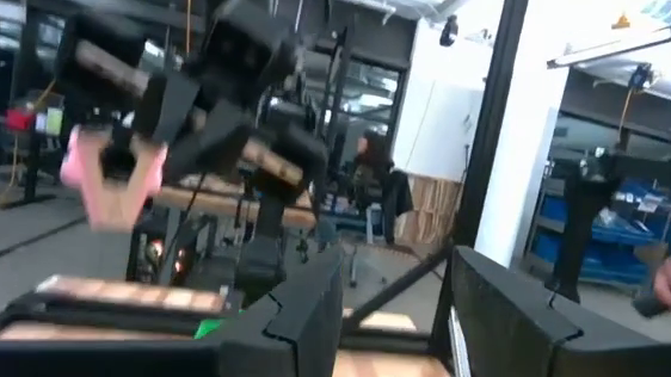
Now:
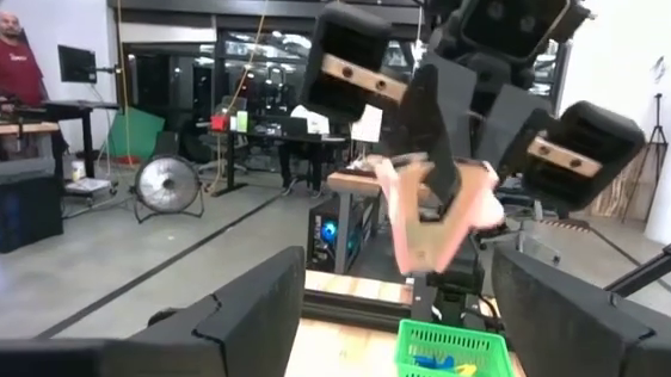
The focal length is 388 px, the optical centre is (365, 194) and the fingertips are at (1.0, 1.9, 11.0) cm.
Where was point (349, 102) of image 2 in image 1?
[110, 93]
